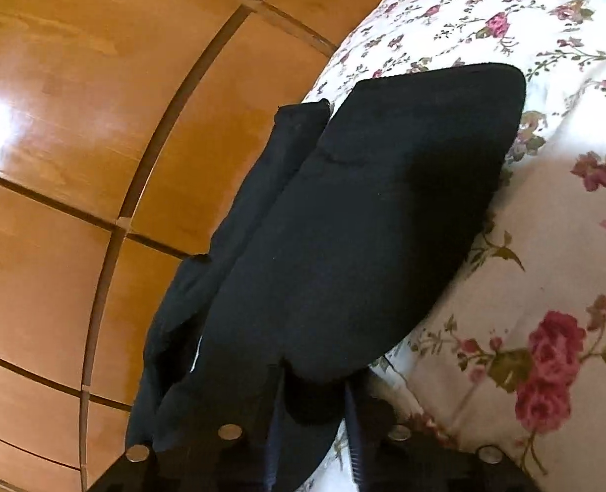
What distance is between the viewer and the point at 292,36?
0.382 metres

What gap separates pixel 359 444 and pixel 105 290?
49.7cm

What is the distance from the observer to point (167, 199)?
417mm

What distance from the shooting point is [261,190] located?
0.875 feet

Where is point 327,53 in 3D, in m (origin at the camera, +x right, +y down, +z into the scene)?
(0.034, -0.304, 0.407)

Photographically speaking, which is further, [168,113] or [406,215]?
[168,113]

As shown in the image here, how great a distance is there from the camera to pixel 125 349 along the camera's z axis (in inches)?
18.51

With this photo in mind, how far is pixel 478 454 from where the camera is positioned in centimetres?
5.4

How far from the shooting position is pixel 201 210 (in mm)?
440

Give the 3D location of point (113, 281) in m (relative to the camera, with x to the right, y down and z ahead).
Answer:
(-0.310, 0.047, 0.426)

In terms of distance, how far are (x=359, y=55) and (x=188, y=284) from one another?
29.1 centimetres

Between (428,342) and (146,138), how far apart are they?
0.431m

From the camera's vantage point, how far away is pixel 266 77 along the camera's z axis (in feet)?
1.304

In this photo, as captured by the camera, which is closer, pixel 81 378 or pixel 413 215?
pixel 413 215

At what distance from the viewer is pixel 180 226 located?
437 mm

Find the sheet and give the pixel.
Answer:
(589, 245)

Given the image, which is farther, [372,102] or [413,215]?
[372,102]
